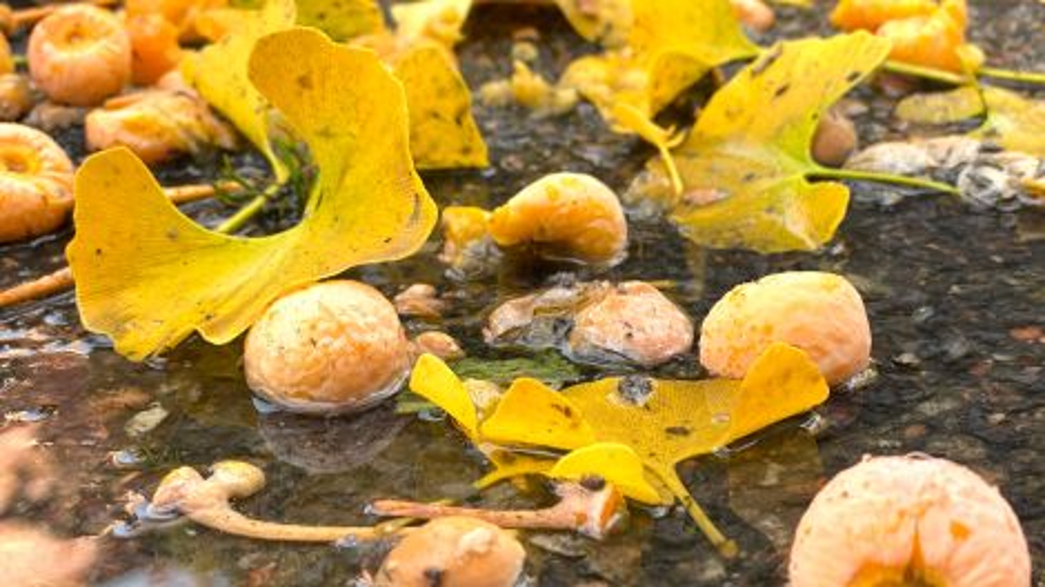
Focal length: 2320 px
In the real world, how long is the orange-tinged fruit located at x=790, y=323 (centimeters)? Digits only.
2.4
